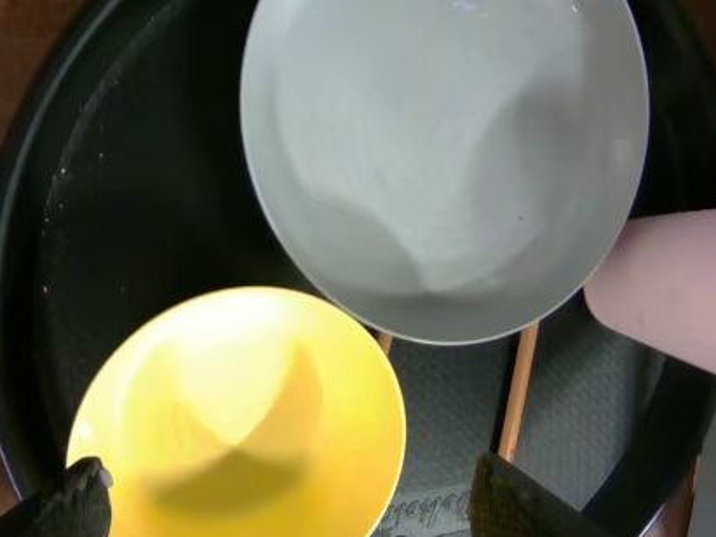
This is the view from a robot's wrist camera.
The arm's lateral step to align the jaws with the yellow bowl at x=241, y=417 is 2.1 cm to the left.
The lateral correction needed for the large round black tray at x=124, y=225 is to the left.
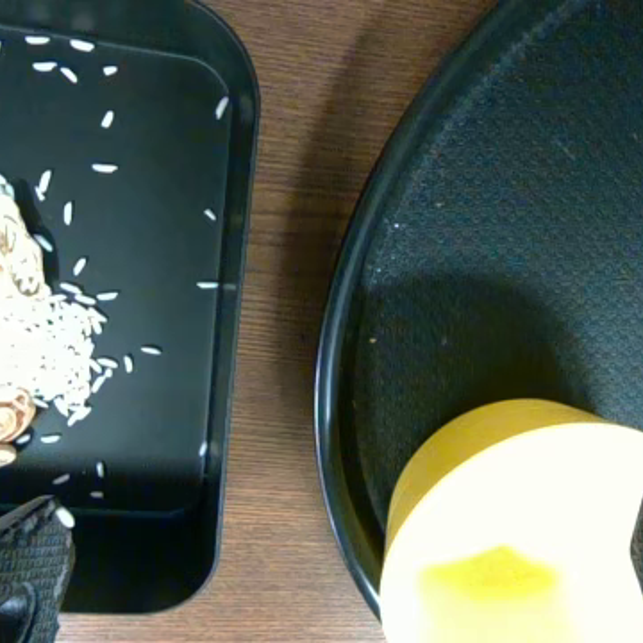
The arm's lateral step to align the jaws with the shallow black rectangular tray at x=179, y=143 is 5.6 cm to the left.
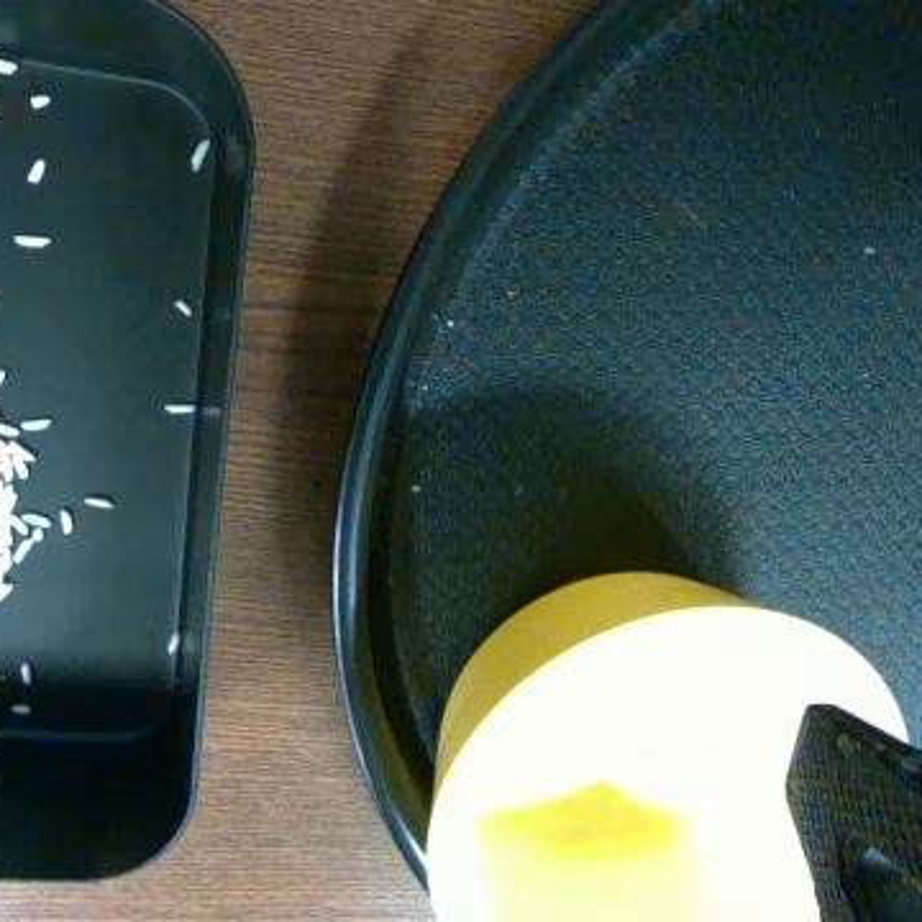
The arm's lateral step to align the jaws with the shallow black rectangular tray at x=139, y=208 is 5.7 cm to the left.
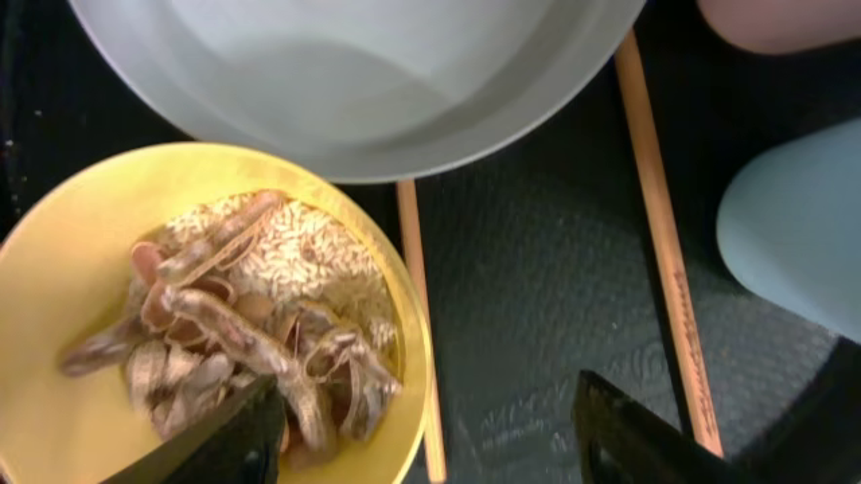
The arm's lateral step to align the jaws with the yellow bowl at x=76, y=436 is 10.7 cm to the left.
